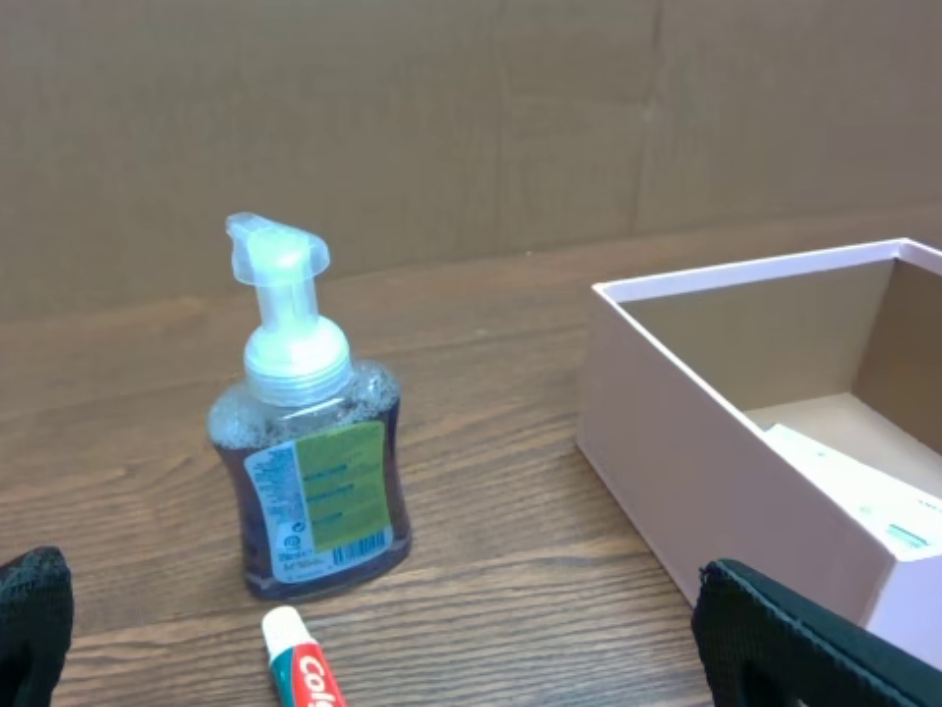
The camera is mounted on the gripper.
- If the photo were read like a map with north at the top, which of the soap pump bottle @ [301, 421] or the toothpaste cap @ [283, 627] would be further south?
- The toothpaste cap
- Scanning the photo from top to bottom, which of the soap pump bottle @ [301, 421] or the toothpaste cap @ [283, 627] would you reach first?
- The soap pump bottle
